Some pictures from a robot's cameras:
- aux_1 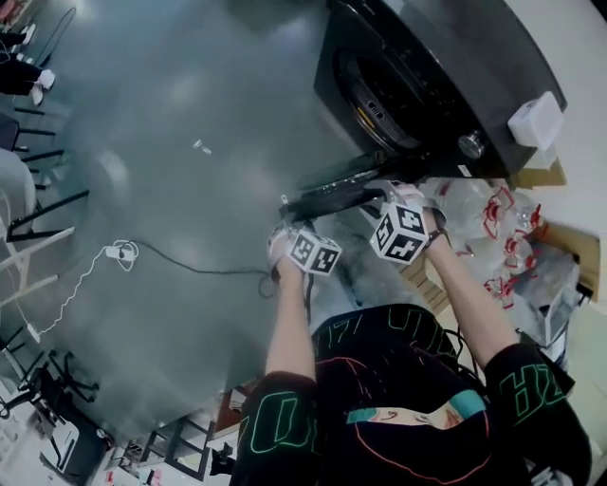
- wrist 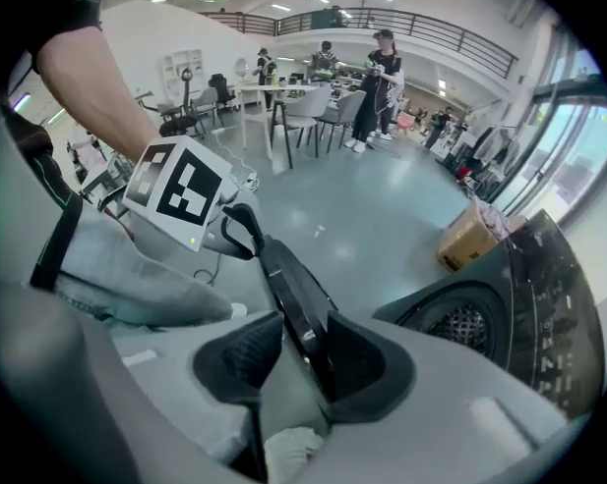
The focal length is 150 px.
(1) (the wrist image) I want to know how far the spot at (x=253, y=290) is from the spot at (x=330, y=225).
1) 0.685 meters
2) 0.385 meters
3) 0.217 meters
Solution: 1
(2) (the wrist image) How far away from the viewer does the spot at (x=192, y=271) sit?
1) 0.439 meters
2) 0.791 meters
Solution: 2
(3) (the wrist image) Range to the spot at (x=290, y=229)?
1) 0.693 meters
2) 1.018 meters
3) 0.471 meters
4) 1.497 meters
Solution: 2
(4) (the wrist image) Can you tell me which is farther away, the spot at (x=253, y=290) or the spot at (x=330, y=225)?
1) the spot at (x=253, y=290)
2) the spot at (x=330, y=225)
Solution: 2
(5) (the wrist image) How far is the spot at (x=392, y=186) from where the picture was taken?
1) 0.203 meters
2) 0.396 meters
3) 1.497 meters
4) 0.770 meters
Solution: 3
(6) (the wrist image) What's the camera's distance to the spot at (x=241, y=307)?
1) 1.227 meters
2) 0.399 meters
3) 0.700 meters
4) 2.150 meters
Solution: 3
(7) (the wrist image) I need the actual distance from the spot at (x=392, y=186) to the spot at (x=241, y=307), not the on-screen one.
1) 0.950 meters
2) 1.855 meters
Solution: 2
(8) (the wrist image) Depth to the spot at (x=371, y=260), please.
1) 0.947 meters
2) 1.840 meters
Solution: 1
